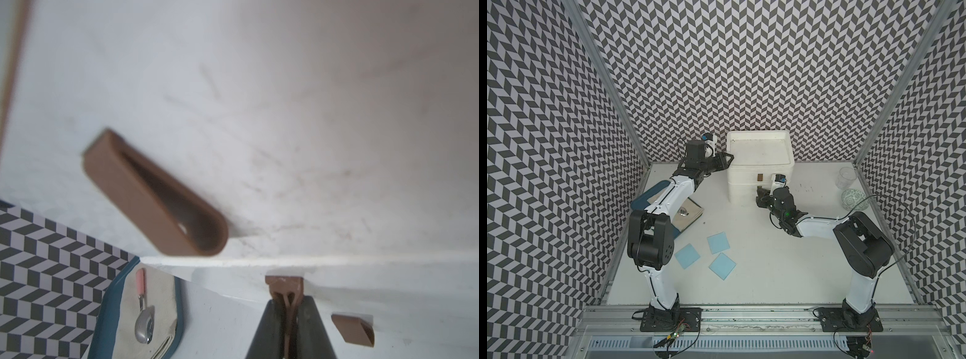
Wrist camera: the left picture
Q: Which of point column 31, row 107 and the pink-handled spoon located at column 144, row 318 is at the greater distance from the camera?
A: The pink-handled spoon located at column 144, row 318
Q: Tell me the distance between point column 92, row 254 and the pink-handled spoon located at column 144, row 318. Round it.
A: 11 inches
Q: Say the depth of point column 92, row 254. Round it.
A: 22 inches
